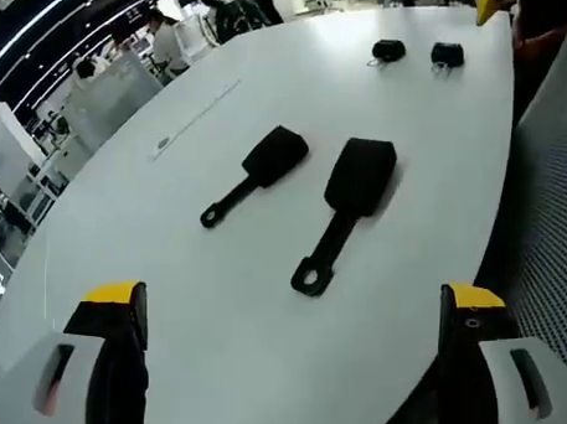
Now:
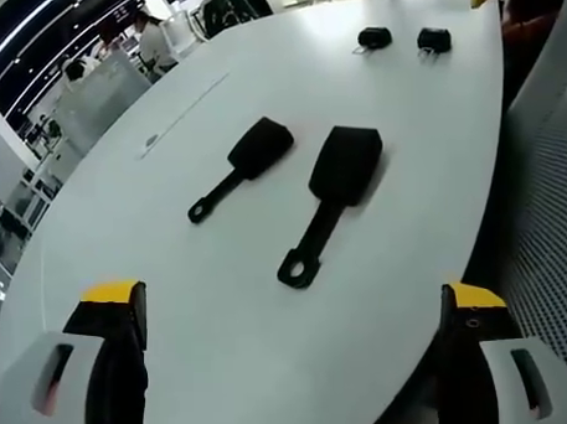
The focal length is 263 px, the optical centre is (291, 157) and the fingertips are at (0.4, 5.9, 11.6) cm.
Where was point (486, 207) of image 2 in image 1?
[496, 219]
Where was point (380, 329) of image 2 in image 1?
[390, 337]
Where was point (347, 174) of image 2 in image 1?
[362, 185]
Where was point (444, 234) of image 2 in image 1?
[455, 246]
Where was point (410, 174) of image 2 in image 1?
[423, 187]
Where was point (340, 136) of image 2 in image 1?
[356, 148]
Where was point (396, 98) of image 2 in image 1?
[410, 111]
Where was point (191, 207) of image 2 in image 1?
[204, 212]
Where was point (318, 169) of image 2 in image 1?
[333, 179]
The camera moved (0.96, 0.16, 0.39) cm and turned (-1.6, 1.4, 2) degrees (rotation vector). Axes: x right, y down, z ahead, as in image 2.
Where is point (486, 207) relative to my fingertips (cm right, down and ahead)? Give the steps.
In image 1: (496, 219)
Lens distortion: too large to triangulate
Depth ≈ 16.9 cm
Right of the camera ≈ 16.0 cm
Down from the camera ≈ 4.1 cm
Offset = (right, down, depth) − fingertips = (16.0, 4.1, 16.9) − (0.4, 5.9, 11.6) = (15.6, -1.8, 5.3) cm
Between the fingers? no
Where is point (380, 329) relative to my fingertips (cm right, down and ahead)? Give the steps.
In image 1: (390, 337)
Lens distortion: too large to triangulate
Depth ≈ 14.8 cm
Right of the camera ≈ 6.2 cm
Down from the camera ≈ 12.0 cm
Offset = (right, down, depth) − fingertips = (6.2, 12.0, 14.8) − (0.4, 5.9, 11.6) = (5.8, 6.1, 3.2) cm
Between the fingers? no
